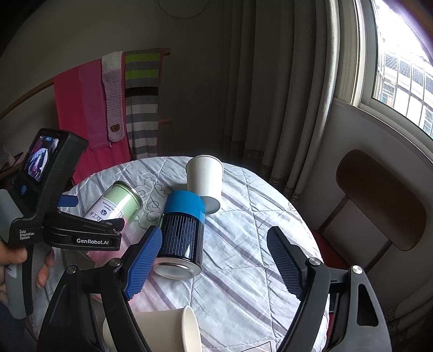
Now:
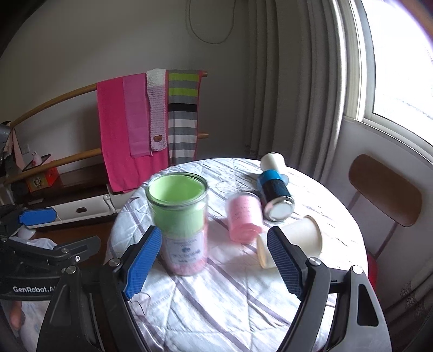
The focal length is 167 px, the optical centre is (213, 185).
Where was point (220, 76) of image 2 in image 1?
[191, 54]
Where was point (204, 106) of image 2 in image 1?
[172, 88]
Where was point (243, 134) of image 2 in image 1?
[218, 117]
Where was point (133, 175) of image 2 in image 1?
[94, 169]
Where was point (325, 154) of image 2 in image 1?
[308, 145]
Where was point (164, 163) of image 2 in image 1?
[125, 153]
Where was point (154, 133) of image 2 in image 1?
[110, 123]
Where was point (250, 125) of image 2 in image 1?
[224, 107]
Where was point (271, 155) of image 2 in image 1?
[198, 160]
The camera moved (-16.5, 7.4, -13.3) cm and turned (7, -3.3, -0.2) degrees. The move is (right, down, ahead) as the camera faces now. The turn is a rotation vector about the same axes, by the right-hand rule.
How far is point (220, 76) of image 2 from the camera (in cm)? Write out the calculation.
Match in image 1: (191, 54)
Lens distortion: too large to triangulate
Depth by eye ≈ 123.1 cm
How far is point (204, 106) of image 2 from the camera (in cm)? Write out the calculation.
Match in image 1: (172, 88)
Lens distortion: too large to triangulate
Depth by eye ≈ 132.2 cm
